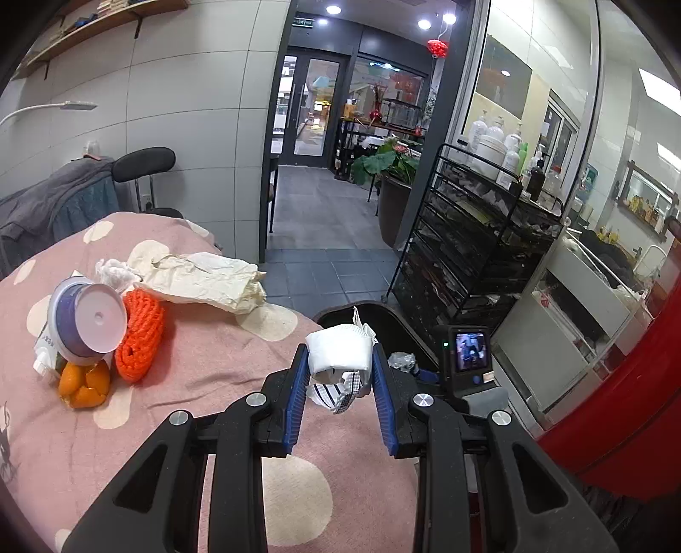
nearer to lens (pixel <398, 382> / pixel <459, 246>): Pixel <398, 382>.
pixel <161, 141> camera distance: 868 mm.
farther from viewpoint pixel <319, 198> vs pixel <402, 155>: Pixel <319, 198>.
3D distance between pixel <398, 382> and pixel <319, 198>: 3024 mm.
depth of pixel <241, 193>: 1198 mm.
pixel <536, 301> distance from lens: 940 mm.
